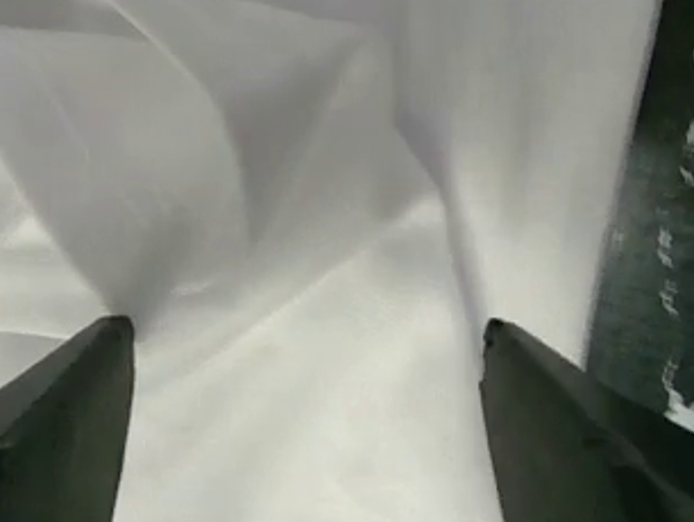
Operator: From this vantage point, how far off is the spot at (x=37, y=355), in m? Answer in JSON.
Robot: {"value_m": 0.196}
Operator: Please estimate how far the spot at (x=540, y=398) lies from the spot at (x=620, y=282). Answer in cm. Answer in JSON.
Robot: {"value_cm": 7.7}
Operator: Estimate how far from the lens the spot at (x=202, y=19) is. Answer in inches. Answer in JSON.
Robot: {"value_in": 5.9}
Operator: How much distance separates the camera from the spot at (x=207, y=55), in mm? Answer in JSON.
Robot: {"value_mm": 148}
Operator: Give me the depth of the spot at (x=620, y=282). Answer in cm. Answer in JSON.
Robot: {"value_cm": 18.4}
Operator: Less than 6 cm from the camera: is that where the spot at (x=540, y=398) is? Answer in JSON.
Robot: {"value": false}
